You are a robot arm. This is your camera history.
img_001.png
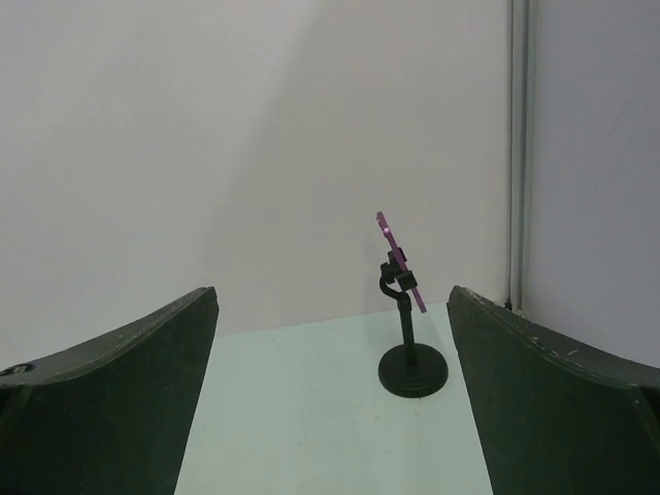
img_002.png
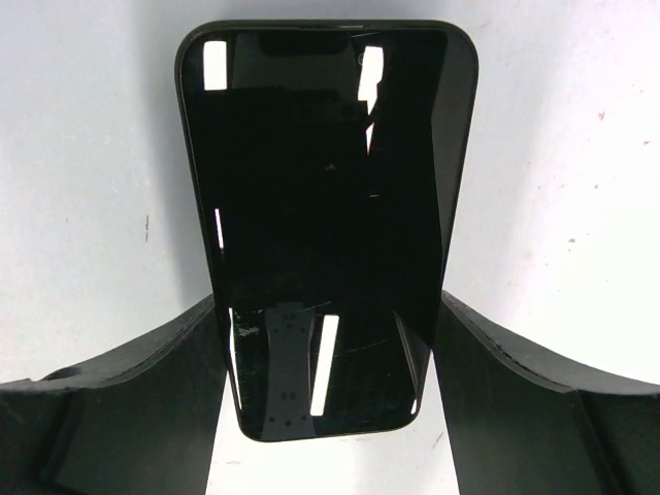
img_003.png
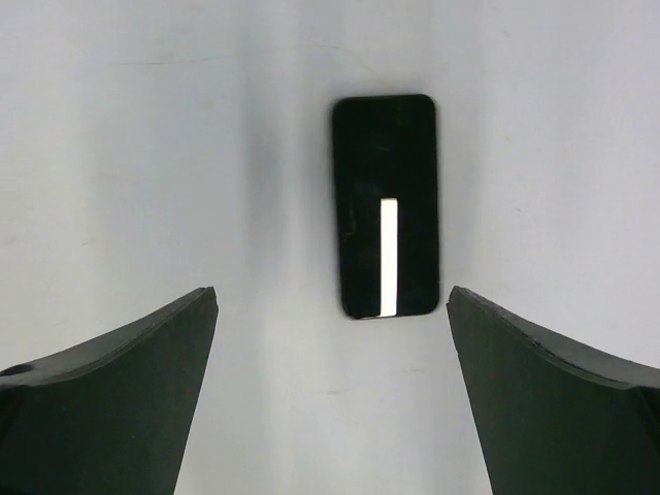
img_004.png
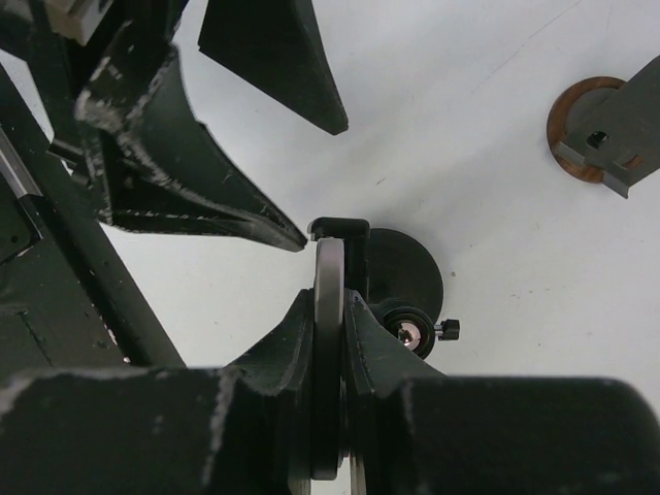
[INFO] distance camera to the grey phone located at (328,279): 11.5cm
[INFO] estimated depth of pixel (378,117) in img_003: 26.6cm
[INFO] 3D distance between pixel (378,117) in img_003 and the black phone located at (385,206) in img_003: 5.9cm
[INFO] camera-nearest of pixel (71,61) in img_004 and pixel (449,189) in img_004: pixel (71,61) in img_004
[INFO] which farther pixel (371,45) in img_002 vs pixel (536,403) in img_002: pixel (371,45) in img_002
